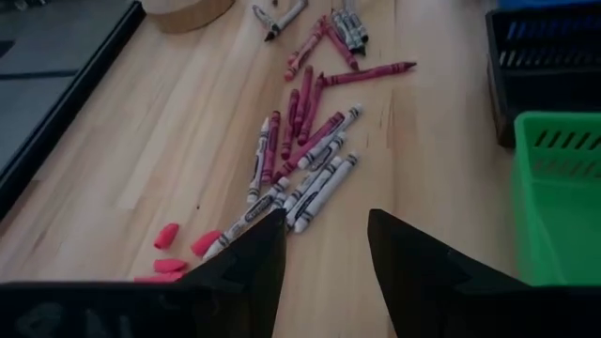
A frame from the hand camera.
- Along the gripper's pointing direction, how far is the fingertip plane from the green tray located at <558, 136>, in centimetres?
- Still 8.7 cm.
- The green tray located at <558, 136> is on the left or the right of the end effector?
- Hmm, right.
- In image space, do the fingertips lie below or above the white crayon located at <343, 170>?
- The fingertips appear below the white crayon located at <343, 170> in the image.
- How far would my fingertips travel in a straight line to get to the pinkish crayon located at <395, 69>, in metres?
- I estimate 0.237 m.
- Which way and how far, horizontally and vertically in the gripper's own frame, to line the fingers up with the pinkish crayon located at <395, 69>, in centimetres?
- It's 8.1 cm to the right and 4.8 cm up.
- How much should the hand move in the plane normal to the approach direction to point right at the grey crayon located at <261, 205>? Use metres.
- The sideways and vertical offset from the gripper's axis to the grey crayon located at <261, 205> is 0.044 m to the left and 0.055 m down.
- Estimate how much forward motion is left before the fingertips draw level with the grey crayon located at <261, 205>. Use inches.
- 5.0 in ahead.
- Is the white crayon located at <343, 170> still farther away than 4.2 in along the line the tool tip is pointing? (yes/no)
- yes
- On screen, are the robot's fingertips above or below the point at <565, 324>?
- In the image, the robot's fingertips are above the point at <565, 324>.
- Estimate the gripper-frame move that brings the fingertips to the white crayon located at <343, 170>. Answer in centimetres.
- Measured from the fingertips in the gripper frame, the white crayon located at <343, 170> lies 2.2 cm to the right, 2.9 cm down and 13.7 cm forward.
